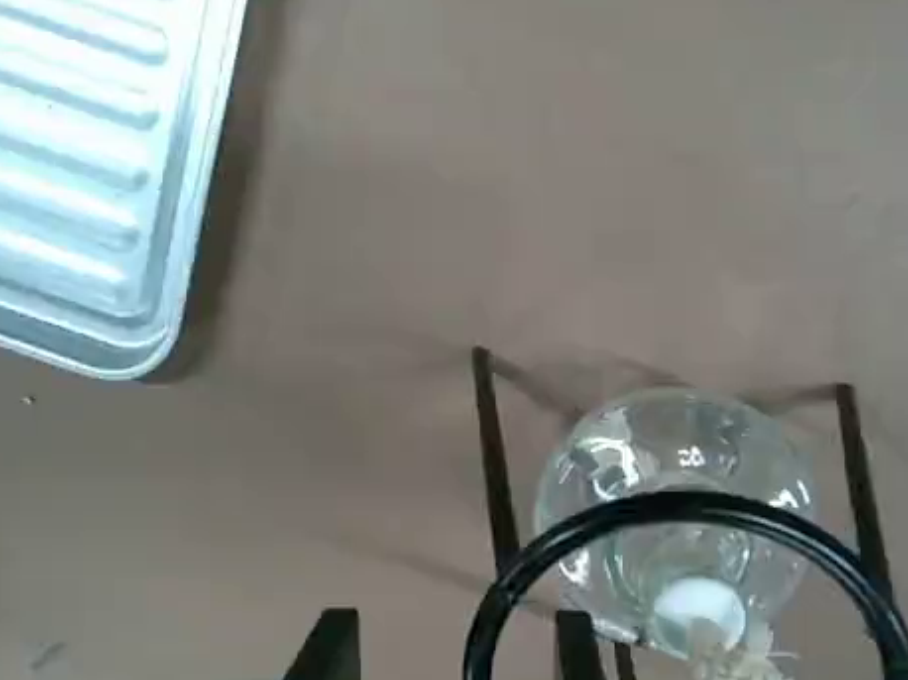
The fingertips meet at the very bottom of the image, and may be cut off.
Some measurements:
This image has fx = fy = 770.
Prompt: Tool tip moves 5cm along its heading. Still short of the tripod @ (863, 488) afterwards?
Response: Yep.

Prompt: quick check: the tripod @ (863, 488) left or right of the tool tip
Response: Right.

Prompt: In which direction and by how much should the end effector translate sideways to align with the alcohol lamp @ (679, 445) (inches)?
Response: Right: 2.2in.

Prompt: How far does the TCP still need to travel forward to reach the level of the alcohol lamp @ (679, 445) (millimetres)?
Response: 60mm.

